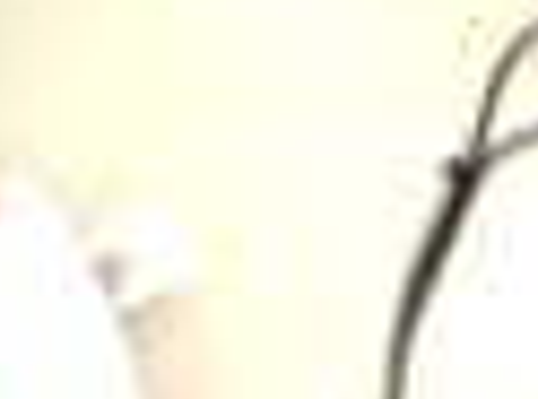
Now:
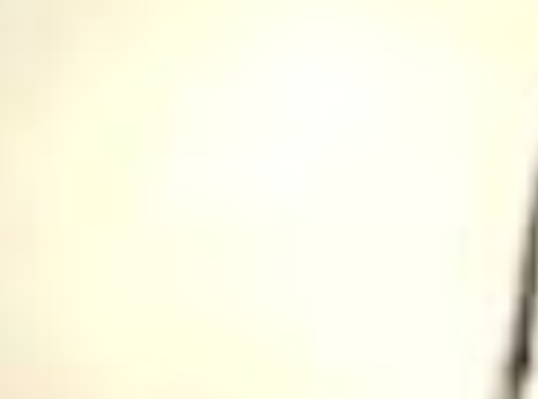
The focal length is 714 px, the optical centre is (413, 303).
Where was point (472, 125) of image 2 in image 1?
[303, 270]
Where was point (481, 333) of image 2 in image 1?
out of view
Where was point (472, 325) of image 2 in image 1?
out of view
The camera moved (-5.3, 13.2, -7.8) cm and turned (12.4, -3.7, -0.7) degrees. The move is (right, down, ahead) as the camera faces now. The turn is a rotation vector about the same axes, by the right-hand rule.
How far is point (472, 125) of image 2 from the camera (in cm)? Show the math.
Same point in image 1: (303, 270)
Lens distortion: small
With the camera's turn undone = (303, 270) rotated by (-12.4, 3.7, 0.7) degrees = (348, 424)
Disparity in y = 424 - 125 = 299 px
Pixels from centre = 424 - 303 = 121 px
Depth = (focal length * move down - pixels from centre * move ahead) / disparity = (714 * 13.2 - 121 * (-7.8)) / 299 = (9424.8 - (-943.8)) / 299 = 10368.6 / 299 = 34.7 cm
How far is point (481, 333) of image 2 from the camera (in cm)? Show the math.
Same point in image 1: out of view, so can't triangulate
Depth ≈ 31.4 cm
